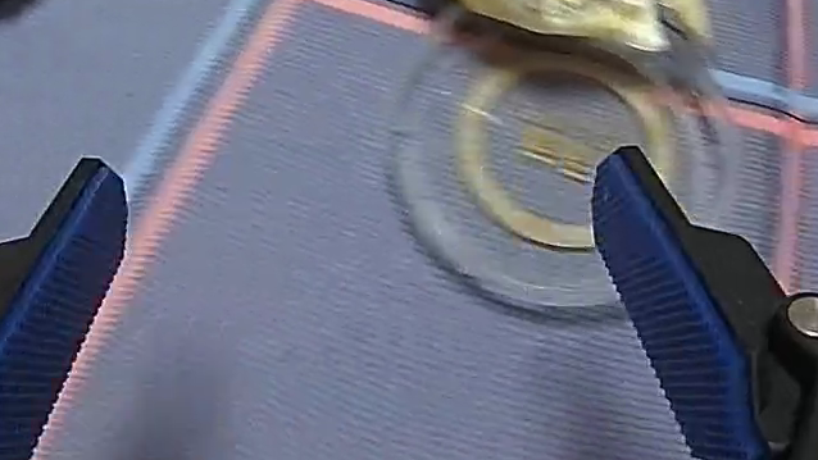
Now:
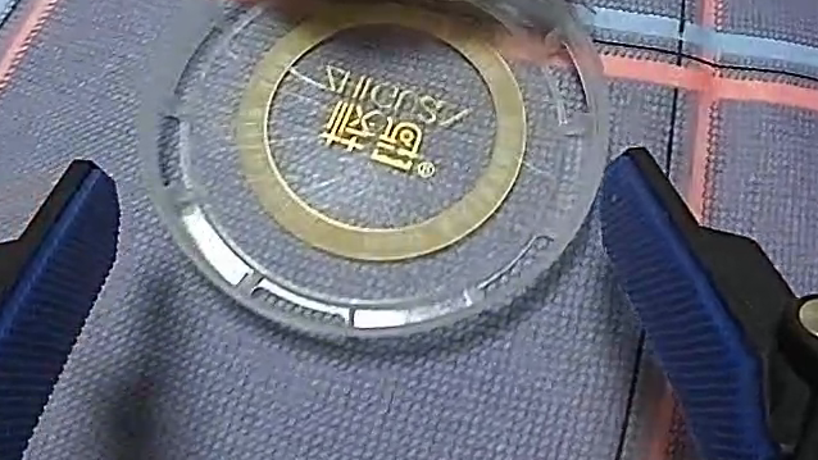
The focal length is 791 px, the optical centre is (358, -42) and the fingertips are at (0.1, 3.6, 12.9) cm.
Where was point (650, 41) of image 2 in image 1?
[754, 98]
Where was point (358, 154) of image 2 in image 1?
[549, 168]
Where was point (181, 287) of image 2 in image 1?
[414, 267]
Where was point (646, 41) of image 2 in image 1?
[751, 97]
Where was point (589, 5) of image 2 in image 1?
[713, 68]
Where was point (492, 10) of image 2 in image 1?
[641, 66]
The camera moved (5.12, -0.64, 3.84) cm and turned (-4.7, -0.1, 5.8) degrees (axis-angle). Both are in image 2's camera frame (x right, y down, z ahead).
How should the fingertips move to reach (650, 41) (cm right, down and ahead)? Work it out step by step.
In image 1: (754, 98)
Lens distortion: too large to triangulate
Estimated depth ≈ 16.2 cm
Right of the camera ≈ 6.3 cm
Down from the camera ≈ 1.8 cm
Offset = (right, down, depth) − fingertips = (6.3, 1.8, 16.2) − (0.1, 3.6, 12.9) = (6.2, -1.8, 3.3) cm
Between the fingers? no
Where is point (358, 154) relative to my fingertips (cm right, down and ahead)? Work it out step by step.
In image 1: (549, 168)
Lens distortion: small
Without the rotation = (549, 168) rotated by (4.7, 0.1, -5.8) degrees = (564, 80)
Disparity in x = 564 − 358 = 206 px
Pixels from centre = 564 − 358 = 206 px
Depth = (focal length × move right − pixels from centre × move ahead) / disparity = (791 × 5.12 − 206 × 3.84) / 206 = (4049.92 − 791.04) / 206 = 3258.88 / 206 = 15.8 cm
Right of the camera = (x − centre x) × depth / focal length = (358 − 358) × 15.8 / 791 = 0.0 cm
Down from the camera = (y − centre y) × depth / focal length = (154 − (-42)) × 15.8 / 791 = 3.9 cm
Offset = (right, down, depth) − fingertips = (0.0, 3.9, 15.8) − (0.1, 3.6, 12.9) = (-0.1, 0.3, 2.9) cm
Between the fingers? no
